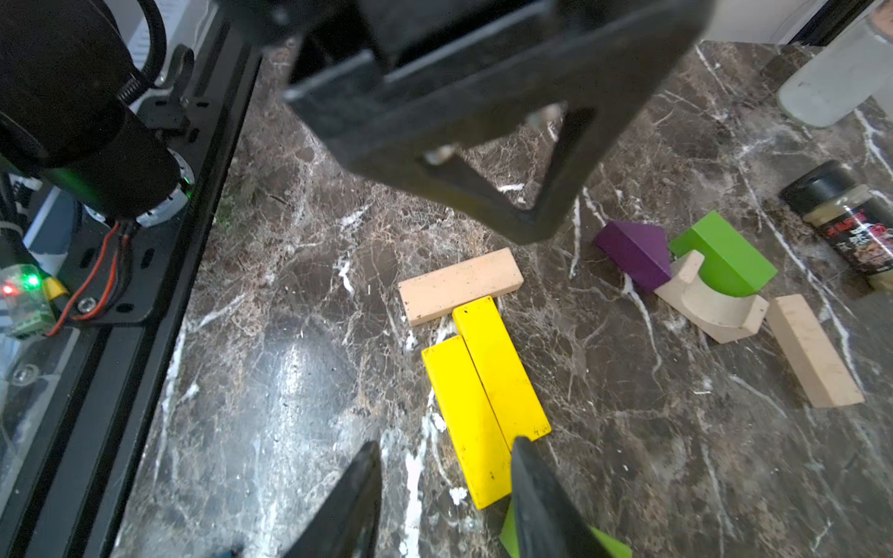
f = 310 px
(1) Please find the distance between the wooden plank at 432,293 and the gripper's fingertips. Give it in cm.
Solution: 13.3
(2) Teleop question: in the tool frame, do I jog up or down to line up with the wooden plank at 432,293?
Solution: down
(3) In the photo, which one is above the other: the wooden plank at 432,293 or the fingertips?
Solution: the wooden plank at 432,293
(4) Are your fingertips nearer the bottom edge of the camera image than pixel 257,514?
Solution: no
